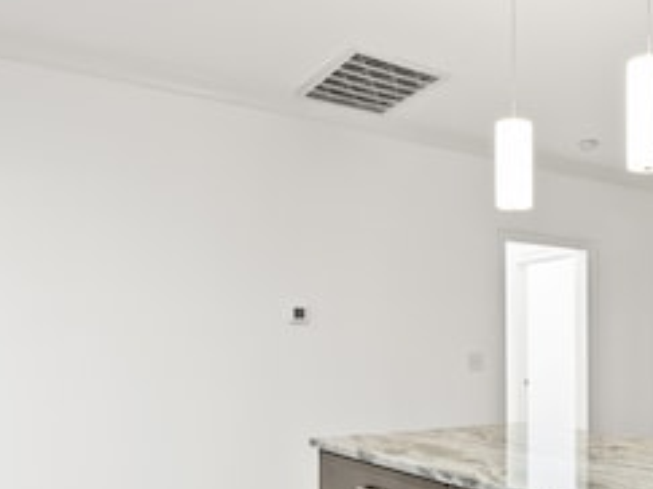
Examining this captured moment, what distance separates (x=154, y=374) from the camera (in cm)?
427

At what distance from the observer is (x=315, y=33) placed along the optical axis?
377 cm

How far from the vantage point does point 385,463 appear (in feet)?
7.09

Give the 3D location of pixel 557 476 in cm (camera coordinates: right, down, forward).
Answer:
(54, 55, 168)

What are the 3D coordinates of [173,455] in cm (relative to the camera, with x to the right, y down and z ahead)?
(-77, 113, 424)

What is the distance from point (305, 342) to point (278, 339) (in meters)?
0.16

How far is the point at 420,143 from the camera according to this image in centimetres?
510

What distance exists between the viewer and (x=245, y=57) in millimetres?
4119

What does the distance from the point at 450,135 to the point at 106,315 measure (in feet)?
7.58

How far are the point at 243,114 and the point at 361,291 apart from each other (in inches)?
47.1

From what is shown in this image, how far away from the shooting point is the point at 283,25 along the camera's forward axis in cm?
372

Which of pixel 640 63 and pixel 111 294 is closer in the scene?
pixel 640 63

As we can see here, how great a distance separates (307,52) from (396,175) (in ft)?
4.10

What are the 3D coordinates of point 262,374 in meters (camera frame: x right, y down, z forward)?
(-0.33, 0.75, 4.48)

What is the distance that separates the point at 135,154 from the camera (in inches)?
173

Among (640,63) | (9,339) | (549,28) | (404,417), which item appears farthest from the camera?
(404,417)

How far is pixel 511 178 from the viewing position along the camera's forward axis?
2.36m

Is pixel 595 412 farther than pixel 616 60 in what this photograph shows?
Yes

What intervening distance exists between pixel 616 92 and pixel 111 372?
10.1ft

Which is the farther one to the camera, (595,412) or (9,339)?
(595,412)

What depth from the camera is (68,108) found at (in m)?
4.31

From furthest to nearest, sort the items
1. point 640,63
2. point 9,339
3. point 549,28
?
point 9,339 → point 549,28 → point 640,63

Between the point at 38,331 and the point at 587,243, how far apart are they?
145 inches
